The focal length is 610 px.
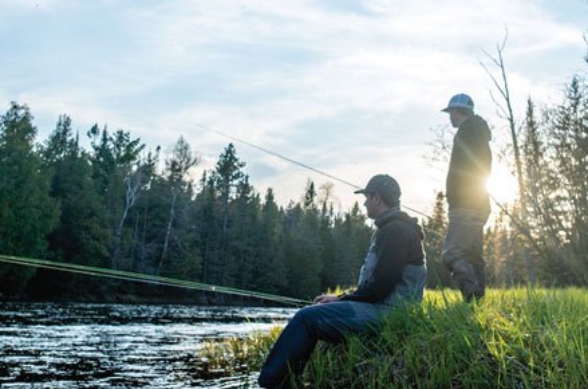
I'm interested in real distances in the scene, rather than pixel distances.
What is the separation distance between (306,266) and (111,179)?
27494 mm

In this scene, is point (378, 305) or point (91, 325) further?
point (91, 325)

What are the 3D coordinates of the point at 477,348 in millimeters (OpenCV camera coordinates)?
(1357, 1140, 4839)

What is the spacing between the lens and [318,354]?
6614mm

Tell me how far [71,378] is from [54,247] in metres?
54.4

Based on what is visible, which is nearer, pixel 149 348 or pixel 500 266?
pixel 149 348

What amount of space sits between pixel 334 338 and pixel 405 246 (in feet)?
3.79

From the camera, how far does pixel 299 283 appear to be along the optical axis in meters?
79.8

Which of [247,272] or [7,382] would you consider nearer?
[7,382]

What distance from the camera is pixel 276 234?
78900 millimetres

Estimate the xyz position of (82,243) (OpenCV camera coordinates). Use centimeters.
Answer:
(-2013, 457, 5666)

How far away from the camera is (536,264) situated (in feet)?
65.5

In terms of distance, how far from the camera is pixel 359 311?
623 cm

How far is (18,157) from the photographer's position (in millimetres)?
51712

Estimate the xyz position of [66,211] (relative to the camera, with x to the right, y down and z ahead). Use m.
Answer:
(-22.57, 1.62, 58.73)

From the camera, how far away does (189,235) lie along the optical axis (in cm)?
6969

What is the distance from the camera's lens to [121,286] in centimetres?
5676

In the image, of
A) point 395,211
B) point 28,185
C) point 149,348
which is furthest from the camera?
point 28,185

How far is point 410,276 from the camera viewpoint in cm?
679

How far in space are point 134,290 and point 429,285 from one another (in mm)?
34226

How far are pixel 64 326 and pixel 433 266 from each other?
703 inches

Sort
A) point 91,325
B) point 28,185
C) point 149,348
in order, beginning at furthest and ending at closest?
point 28,185
point 91,325
point 149,348

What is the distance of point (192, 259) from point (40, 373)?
60.9m
